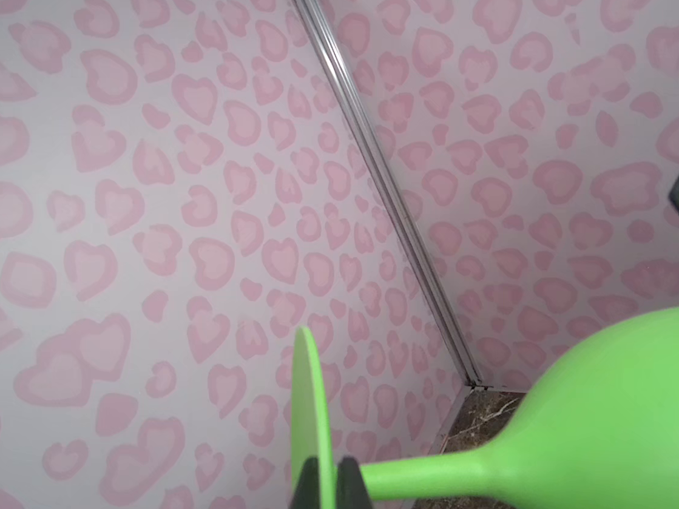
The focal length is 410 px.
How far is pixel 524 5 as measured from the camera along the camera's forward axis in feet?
1.99

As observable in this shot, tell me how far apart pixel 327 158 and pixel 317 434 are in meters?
0.71

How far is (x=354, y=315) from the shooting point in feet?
2.44

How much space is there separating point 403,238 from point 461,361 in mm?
300

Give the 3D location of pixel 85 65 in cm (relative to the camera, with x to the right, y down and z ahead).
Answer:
(-32.4, -22.4, 50.3)

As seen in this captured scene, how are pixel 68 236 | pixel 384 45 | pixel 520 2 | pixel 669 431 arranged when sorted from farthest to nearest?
pixel 384 45 > pixel 520 2 > pixel 68 236 > pixel 669 431

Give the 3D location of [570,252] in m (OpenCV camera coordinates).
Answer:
(0.400, -0.004, 0.725)

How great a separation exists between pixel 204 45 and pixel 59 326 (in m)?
0.43

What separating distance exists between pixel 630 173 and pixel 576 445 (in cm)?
66.1

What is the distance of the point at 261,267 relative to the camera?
631 mm

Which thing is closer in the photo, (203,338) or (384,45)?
(203,338)

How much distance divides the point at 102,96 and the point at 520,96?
61.6cm

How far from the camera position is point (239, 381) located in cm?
57.1

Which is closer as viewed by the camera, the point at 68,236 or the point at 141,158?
the point at 68,236

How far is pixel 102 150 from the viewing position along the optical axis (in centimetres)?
50.1

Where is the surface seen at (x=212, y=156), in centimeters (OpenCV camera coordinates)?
(-19.4, -13.9, 60.7)

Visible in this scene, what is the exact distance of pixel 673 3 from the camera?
52.2 centimetres

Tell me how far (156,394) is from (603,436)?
1.649 ft

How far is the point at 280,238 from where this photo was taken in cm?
66.4

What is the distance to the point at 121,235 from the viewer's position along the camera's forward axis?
0.50 metres

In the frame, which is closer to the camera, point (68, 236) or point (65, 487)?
point (65, 487)

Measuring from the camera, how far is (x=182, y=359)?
525 millimetres

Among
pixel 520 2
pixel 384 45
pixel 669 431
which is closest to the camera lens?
pixel 669 431
